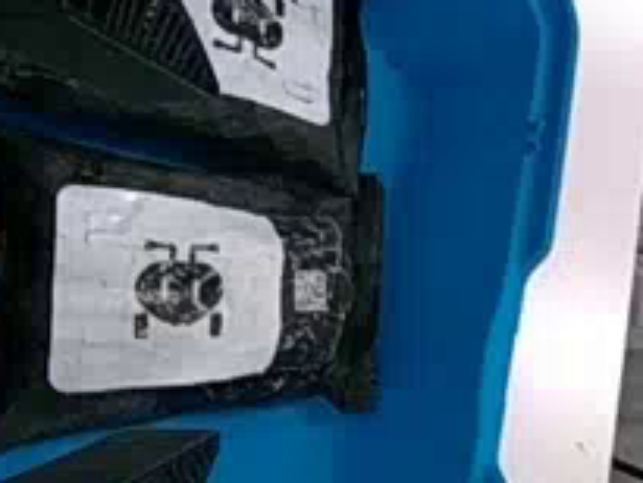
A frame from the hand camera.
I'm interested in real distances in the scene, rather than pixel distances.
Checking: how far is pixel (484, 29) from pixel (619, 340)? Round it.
23 cm
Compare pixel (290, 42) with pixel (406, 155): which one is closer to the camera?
Pixel (290, 42)
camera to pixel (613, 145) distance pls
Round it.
42 cm
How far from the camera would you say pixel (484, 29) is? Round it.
29 cm
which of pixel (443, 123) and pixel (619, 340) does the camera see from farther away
Pixel (619, 340)
